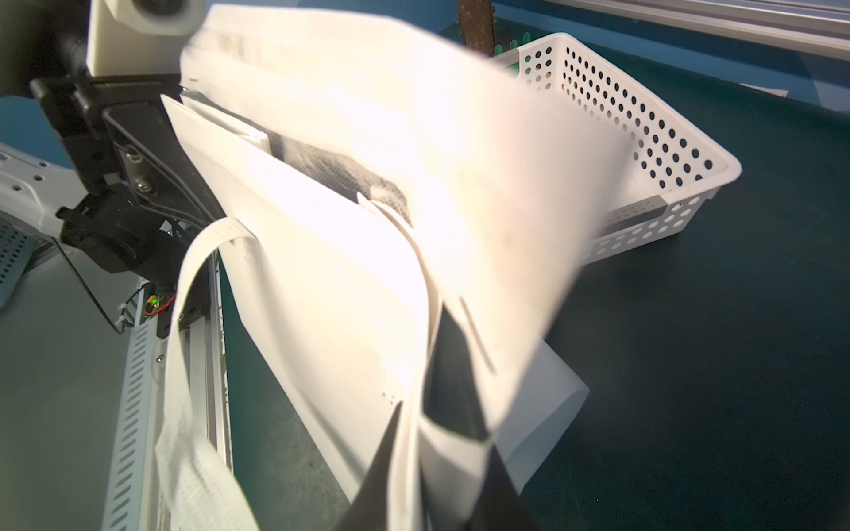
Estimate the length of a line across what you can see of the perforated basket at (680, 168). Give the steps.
Real span: about 23.8 cm
Edges: (587, 47), (671, 234)
Apparent span = sqrt((671 - 587)^2 + (234 - 47)^2) = 205 px
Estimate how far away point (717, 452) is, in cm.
21.0
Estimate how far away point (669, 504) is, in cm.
20.3
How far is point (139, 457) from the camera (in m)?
0.33
